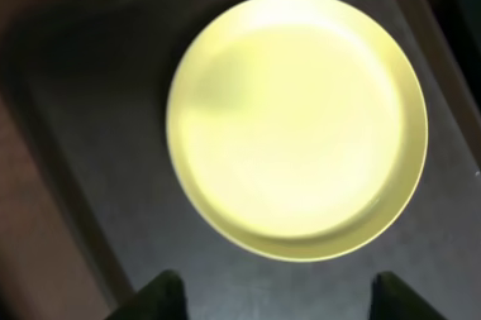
Input: Is the yellow plate located at 296,120 farther right than the robot hand? Answer in JSON.
Output: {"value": true}
Input: Going by the photo, to move the yellow plate located at 296,120 to where the black tray located at 87,57 is, would you go right or left? Answer in JSON.
Output: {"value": "left"}
Input: Which way does the black tray located at 87,57 have to go in the picture to reach the yellow plate located at 296,120? Up or down? Answer in JSON.
Output: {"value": "down"}
Input: gripper goes 14 cm forward, fingertips short of the yellow plate located at 296,120? Answer in JSON.
Output: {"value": true}
